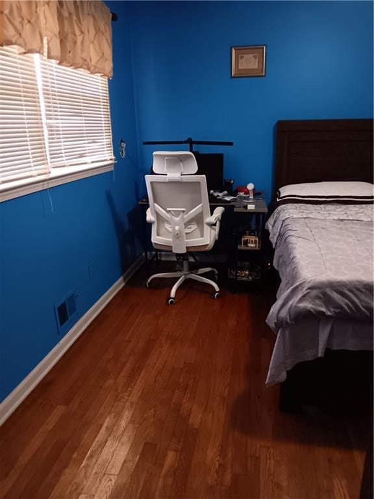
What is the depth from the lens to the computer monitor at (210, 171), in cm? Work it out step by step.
Edges: (209, 153), (209, 190)
Physical size parallel to the image plane ≈ 36.2 cm
Size in the image = 190 - 153 = 37 px
Focal length ≈ 350 px
Distance = focal length * physical size / size in the image = 350 * 36.2 / 37 = 342.4 cm
